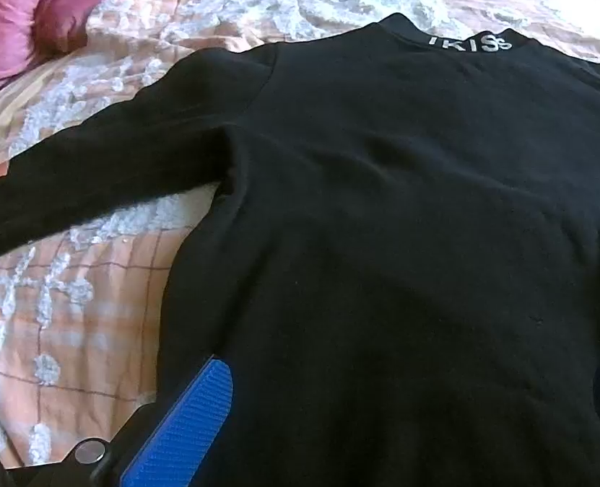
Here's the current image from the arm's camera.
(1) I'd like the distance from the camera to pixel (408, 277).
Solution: Its depth is about 8.7 inches.
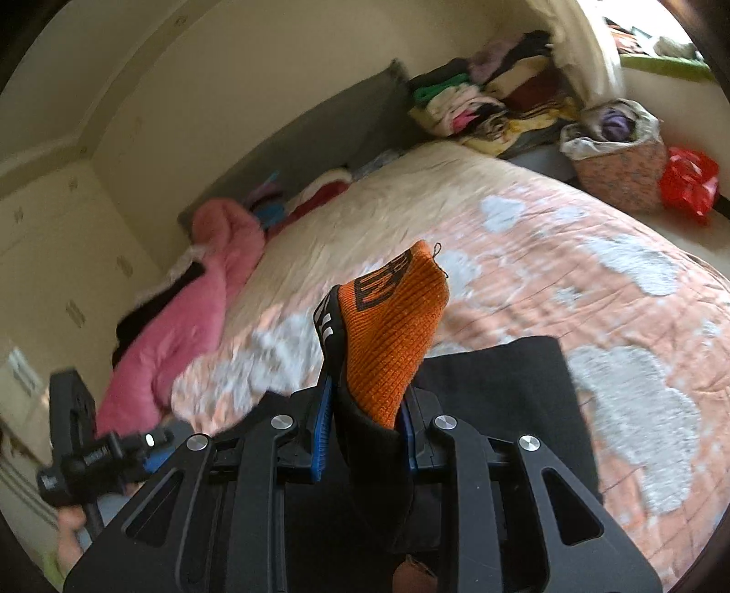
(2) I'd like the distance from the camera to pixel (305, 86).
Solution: Its depth is about 59.4 inches.
